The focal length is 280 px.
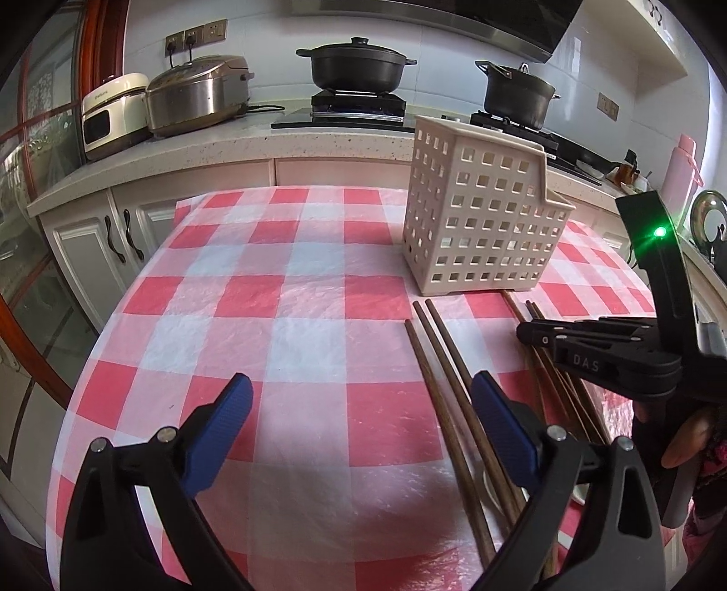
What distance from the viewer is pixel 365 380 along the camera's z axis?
18.5 centimetres

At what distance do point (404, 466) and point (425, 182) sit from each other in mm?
208

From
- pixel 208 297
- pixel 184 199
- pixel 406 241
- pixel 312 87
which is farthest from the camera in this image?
pixel 312 87

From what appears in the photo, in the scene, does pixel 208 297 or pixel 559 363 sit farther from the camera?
pixel 208 297

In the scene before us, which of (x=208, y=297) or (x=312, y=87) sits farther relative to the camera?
(x=312, y=87)

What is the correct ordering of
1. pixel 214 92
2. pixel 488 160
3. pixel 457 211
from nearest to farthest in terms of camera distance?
1. pixel 488 160
2. pixel 457 211
3. pixel 214 92

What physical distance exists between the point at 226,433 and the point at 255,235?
0.273m

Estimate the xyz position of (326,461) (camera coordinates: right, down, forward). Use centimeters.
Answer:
(-2.1, 9.3, 14.1)

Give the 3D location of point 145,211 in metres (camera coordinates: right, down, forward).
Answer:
(-0.450, -0.181, 0.431)

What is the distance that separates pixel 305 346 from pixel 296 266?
10.2cm

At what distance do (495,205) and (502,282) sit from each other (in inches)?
3.54

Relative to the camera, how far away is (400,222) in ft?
1.179

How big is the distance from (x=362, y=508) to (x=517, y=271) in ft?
0.795

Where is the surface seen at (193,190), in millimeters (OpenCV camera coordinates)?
(-308, -198, 417)

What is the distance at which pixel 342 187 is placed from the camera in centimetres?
44.6

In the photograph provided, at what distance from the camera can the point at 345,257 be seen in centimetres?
28.9

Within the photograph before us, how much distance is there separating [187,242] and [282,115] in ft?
1.627

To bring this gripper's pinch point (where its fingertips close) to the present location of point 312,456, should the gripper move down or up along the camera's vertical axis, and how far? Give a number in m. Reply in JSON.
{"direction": "down", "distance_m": 0.056}

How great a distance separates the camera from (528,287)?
0.874 ft

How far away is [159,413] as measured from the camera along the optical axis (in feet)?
0.475

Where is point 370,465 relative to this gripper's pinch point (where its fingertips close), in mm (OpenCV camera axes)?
(5, 60, 11)

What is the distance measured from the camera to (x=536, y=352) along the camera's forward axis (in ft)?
0.681

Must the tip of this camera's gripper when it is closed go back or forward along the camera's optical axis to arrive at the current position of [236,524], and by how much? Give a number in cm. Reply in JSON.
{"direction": "back", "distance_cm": 2.6}

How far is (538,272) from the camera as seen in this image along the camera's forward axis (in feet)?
0.827

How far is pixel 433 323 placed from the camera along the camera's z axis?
22.8 cm

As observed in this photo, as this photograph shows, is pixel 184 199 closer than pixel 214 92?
Yes

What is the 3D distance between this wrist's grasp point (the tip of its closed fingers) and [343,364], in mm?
65
